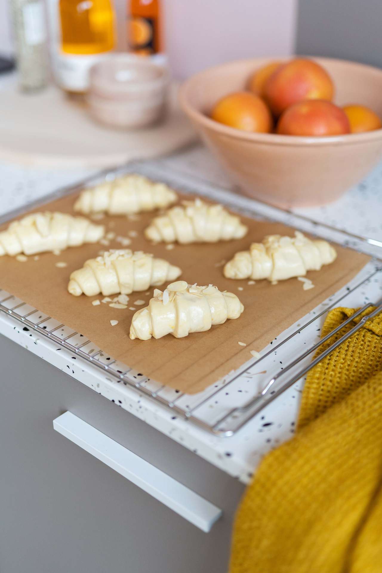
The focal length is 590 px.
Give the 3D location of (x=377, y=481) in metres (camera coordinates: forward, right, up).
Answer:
(0.52, 0.17, -0.17)

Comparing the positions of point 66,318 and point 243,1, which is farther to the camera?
point 243,1

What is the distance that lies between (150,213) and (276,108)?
0.28 m

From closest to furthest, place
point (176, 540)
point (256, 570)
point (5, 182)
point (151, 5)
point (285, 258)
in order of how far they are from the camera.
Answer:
point (256, 570)
point (176, 540)
point (285, 258)
point (5, 182)
point (151, 5)

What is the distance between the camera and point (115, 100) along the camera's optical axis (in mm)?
1240

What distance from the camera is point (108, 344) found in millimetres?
681

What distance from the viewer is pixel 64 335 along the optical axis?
28.0 inches

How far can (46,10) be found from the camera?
1.65 metres

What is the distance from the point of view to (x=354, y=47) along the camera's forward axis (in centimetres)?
113

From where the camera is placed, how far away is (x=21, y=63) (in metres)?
1.46

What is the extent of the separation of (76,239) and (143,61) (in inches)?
23.7

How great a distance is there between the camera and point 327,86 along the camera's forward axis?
98 cm

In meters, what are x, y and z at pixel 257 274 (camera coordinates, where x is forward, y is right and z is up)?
(0.80, 0.09, 0.02)

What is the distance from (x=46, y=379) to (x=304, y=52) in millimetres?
859

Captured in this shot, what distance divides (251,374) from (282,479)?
156mm

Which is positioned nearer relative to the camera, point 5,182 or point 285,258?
point 285,258

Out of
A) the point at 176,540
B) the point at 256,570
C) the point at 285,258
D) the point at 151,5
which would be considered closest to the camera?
the point at 256,570

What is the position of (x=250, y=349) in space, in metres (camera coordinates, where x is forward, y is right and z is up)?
(0.68, 0.07, -0.07)

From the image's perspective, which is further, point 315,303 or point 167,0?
point 167,0

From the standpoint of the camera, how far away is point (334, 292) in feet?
2.58

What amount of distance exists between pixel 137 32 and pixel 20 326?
0.89m

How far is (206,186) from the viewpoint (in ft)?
3.56

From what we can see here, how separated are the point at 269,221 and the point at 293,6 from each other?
528mm
